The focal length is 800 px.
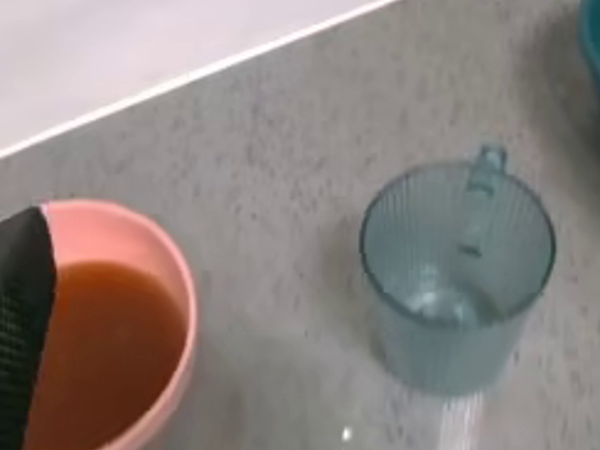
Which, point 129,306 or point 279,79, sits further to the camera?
point 279,79

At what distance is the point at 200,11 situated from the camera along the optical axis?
518mm

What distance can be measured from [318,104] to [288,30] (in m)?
0.064

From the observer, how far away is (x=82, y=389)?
0.422 meters

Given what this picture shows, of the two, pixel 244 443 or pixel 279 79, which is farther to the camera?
pixel 279 79

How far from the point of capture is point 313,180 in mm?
502

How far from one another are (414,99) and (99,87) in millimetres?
209

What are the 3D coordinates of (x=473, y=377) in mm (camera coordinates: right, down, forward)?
(85, 75, 389)

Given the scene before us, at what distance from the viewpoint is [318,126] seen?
524mm

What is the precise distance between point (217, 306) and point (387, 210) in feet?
0.462

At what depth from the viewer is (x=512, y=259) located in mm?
378

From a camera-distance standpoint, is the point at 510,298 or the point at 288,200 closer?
the point at 510,298

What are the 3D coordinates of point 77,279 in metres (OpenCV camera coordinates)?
(-0.127, 0.031, 0.450)

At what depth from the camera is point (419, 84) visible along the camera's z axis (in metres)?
0.533

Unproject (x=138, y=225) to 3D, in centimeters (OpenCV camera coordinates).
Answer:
(-8.4, 0.0, 41.5)

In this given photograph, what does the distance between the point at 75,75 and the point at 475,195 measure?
281mm

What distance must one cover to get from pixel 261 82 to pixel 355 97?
66mm

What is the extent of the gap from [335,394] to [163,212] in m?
0.163

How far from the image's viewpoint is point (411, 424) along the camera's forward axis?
1.362ft

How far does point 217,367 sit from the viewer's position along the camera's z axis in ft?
1.456

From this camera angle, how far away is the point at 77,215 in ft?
1.404
